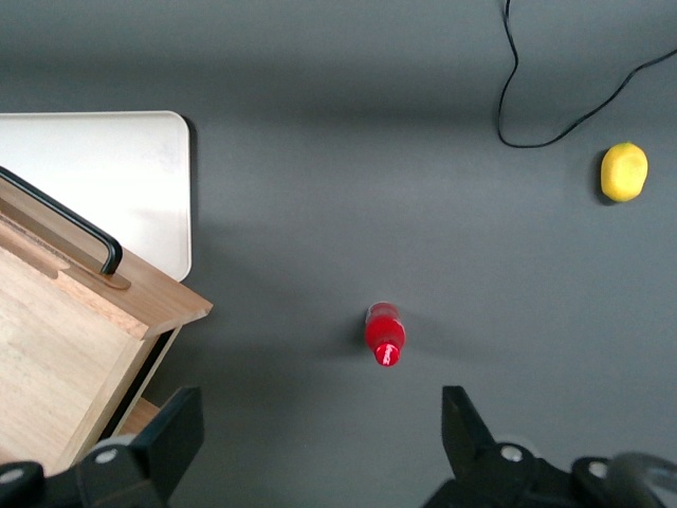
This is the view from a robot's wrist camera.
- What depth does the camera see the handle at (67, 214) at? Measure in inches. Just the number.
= 14.9
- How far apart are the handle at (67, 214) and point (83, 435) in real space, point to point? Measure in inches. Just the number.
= 8.3
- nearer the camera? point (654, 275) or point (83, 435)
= point (83, 435)
